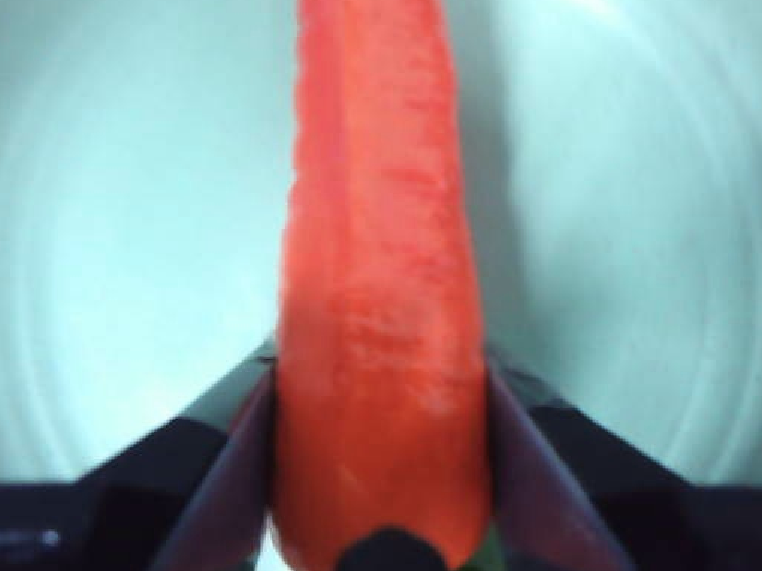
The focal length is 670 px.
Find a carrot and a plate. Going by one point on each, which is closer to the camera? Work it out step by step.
Carrot: pixel (377, 244), depth ≈ 10.5 cm
Plate: pixel (70, 215), depth ≈ 15.5 cm
Comparison: 10.5 < 15.5
Closer to the camera: carrot
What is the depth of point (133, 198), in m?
0.15
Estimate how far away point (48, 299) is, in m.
0.15
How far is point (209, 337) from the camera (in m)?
0.15
